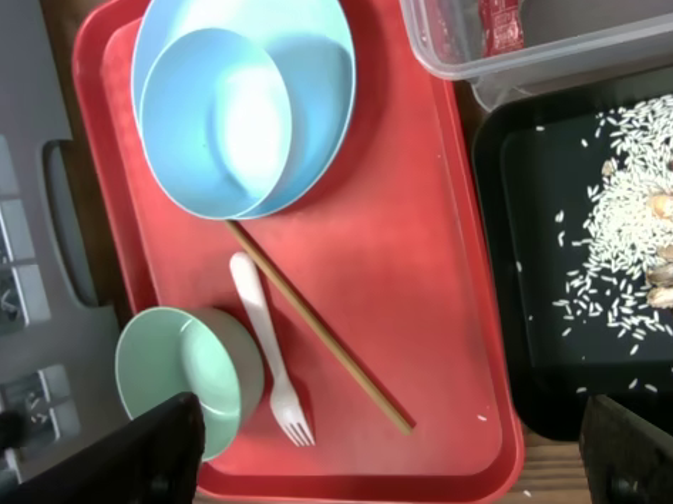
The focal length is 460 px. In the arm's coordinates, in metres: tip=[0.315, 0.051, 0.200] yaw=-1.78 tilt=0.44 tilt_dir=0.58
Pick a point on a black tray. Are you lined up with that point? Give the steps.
Black tray: pixel (511, 276)
Going straight down, the gripper lands at: (492, 272)
Gap right in the picture: about 0.009 m
Gap up in the picture: about -0.006 m
Picture right, in the arm's axes = (cos(yaw), sin(yaw)) = (cos(-1.78), sin(-1.78)) = (-0.208, -0.978)
Picture up, in the arm's axes = (-sin(yaw), cos(yaw)) = (0.978, -0.208)
Move = gap right * picture right + gap up * picture up = 0.009 * (-0.208, -0.978) + (-0.006) * (0.978, -0.208) = (-0.008, -0.008) m
Goal = tip + move = (0.315, 0.051) + (-0.008, -0.008) = (0.307, 0.043) m
Distance to move = sqrt((-0.008)^2 + (-0.008)^2) = 0.011 m
Lined up (within 0.02 m)? 0.011 < 0.02, so yes
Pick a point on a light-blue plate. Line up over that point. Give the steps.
Light-blue plate: pixel (313, 49)
Going straight down, the gripper lands at: (492, 272)
Gap right in the picture: about -0.123 m
Gap up in the picture: about 0.140 m
Picture right, in the arm's axes = (cos(yaw), sin(yaw)) = (cos(-1.78), sin(-1.78)) = (-0.208, -0.978)
Picture up, in the arm's axes = (-sin(yaw), cos(yaw)) = (0.978, -0.208)
Move = gap right * picture right + gap up * picture up = -0.123 * (-0.208, -0.978) + 0.140 * (0.978, -0.208) = (0.163, 0.091) m
Goal = tip + move = (0.315, 0.051) + (0.163, 0.091) = (0.478, 0.142) m
Distance to move = sqrt(0.163^2 + 0.091^2) = 0.187 m
Lined up already (within 0.02 m)? 0.187 >= 0.02, so no
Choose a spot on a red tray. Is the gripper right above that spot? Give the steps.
Red tray: pixel (437, 205)
Going straight down, the gripper lands at: (492, 272)
Gap right in the picture: about -0.039 m
Gap up in the picture: about 0.037 m
Picture right, in the arm's axes = (cos(yaw), sin(yaw)) = (cos(-1.78), sin(-1.78)) = (-0.208, -0.978)
Picture up, in the arm's axes = (-sin(yaw), cos(yaw)) = (0.978, -0.208)
Move = gap right * picture right + gap up * picture up = -0.039 * (-0.208, -0.978) + 0.037 * (0.978, -0.208) = (0.044, 0.030) m
Goal = tip + move = (0.315, 0.051) + (0.044, 0.030) = (0.359, 0.081) m
Distance to move = sqrt(0.044^2 + 0.030^2) = 0.053 m
Lined up (within 0.02 m)? 0.053 >= 0.02, so no
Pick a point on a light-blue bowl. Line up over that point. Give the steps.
Light-blue bowl: pixel (218, 107)
Going straight down, the gripper lands at: (492, 272)
Gap right in the picture: about -0.206 m
Gap up in the picture: about 0.107 m
Picture right, in the arm's axes = (cos(yaw), sin(yaw)) = (cos(-1.78), sin(-1.78)) = (-0.208, -0.978)
Picture up, in the arm's axes = (-sin(yaw), cos(yaw)) = (0.978, -0.208)
Move = gap right * picture right + gap up * picture up = -0.206 * (-0.208, -0.978) + 0.107 * (0.978, -0.208) = (0.147, 0.179) m
Goal = tip + move = (0.315, 0.051) + (0.147, 0.179) = (0.462, 0.230) m
Distance to move = sqrt(0.147^2 + 0.179^2) = 0.232 m
Lined up already (within 0.02 m)? 0.232 >= 0.02, so no
